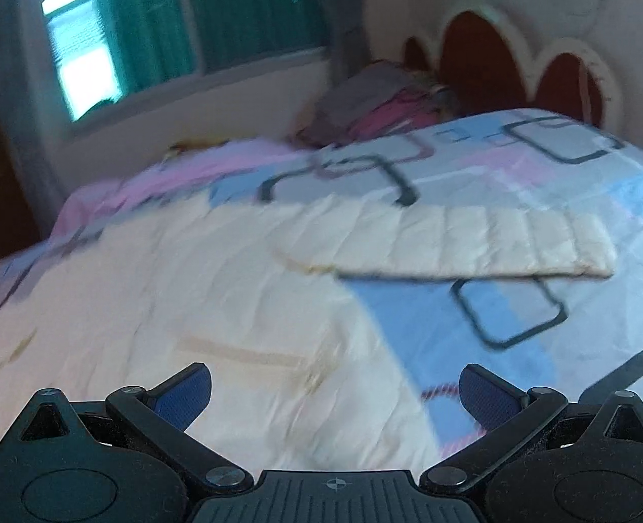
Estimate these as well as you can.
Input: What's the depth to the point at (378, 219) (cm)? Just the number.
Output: 49.7
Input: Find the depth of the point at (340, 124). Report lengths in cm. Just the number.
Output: 157.6
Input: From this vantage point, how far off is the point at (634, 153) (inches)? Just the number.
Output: 22.3
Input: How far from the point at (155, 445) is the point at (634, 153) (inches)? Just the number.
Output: 35.0
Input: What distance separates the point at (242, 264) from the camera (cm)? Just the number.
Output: 46.5
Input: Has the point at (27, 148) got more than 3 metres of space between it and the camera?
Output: no
